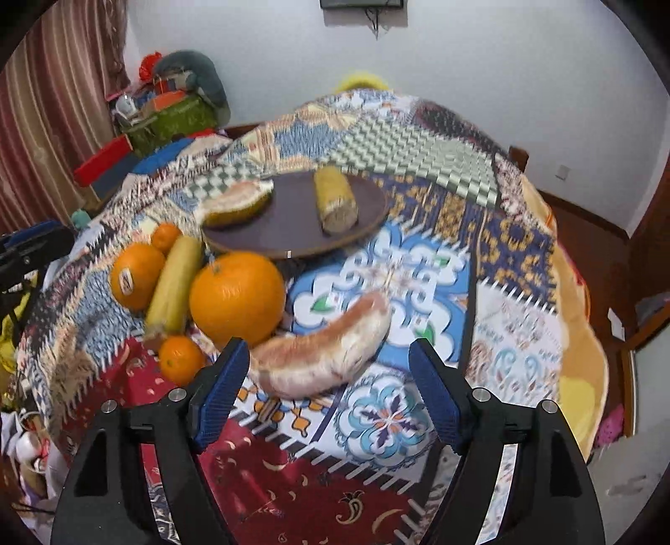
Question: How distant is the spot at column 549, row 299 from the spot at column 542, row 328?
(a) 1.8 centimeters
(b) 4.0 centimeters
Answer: (b)

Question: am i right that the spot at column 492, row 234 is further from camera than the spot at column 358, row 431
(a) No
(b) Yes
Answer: (b)

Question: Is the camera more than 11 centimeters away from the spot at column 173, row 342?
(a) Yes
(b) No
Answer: (a)

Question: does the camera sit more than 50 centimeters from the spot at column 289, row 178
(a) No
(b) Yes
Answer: (a)

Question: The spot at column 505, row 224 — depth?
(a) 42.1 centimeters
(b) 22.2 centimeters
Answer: (b)

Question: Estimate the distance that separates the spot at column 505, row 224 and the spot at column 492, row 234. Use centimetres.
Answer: 2.1 centimeters

